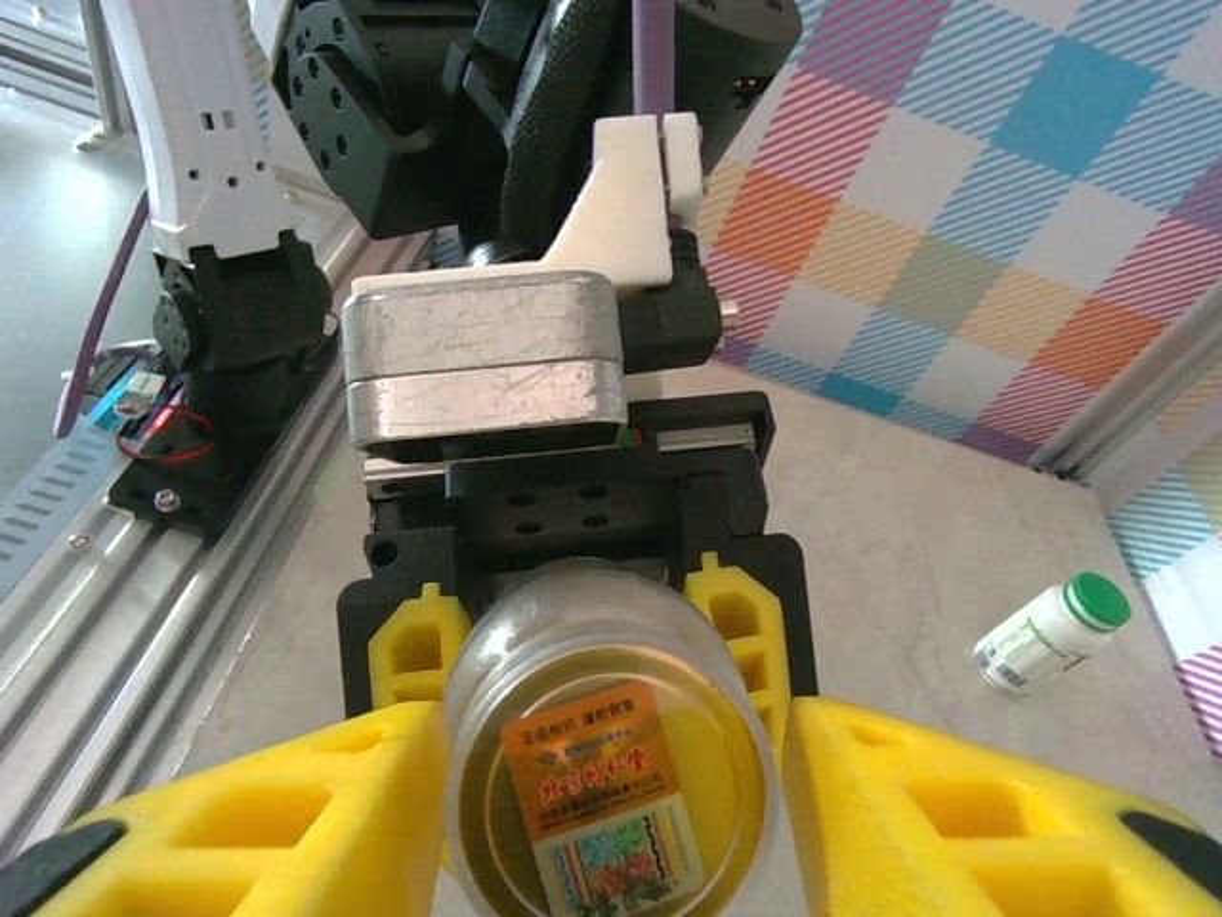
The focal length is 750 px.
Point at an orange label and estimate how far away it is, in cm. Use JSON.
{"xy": [592, 755], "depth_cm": 8.8}
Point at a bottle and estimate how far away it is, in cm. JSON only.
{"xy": [1072, 619], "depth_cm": 50.0}
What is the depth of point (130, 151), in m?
0.676
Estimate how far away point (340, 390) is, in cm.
56.1
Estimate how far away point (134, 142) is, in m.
0.688
